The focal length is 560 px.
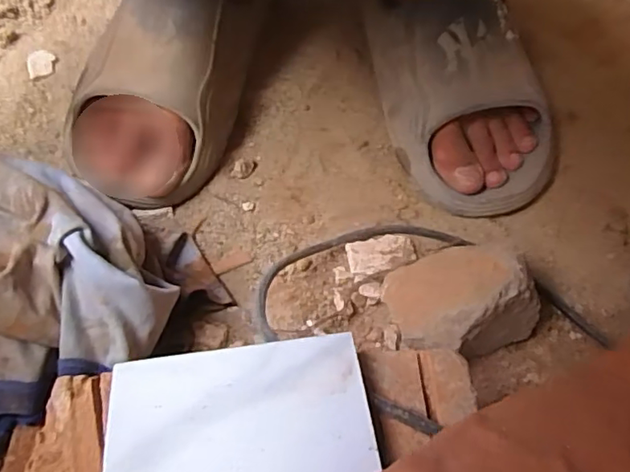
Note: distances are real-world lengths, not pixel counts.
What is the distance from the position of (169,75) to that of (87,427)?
0.254 meters

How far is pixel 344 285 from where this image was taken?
38.6cm

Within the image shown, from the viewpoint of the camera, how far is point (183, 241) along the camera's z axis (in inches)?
15.72

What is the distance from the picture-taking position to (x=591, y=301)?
0.376m

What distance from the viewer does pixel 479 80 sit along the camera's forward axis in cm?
40.9

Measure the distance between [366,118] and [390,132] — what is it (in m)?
0.028

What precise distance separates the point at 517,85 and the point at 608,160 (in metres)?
0.104

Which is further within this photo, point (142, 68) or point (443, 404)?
point (142, 68)

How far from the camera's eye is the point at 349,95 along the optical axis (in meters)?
0.482

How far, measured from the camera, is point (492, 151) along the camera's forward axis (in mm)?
423

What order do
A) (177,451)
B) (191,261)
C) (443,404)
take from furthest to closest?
(191,261), (443,404), (177,451)

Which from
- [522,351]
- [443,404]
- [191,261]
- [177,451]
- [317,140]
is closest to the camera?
[177,451]

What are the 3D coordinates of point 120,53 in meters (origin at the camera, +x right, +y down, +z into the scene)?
(-0.146, -0.137, 0.419)

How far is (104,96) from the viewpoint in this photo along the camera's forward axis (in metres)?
0.422

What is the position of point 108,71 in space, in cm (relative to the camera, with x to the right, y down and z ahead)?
(-15.4, -12.4, 41.8)

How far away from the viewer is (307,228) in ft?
1.371

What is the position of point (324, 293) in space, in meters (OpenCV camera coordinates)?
(0.006, 0.040, 0.385)

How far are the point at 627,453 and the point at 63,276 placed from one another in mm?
272

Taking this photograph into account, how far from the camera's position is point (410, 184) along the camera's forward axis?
0.432 metres

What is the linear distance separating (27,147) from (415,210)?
12.06 inches

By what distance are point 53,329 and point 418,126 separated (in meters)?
0.281

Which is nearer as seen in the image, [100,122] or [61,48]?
[100,122]
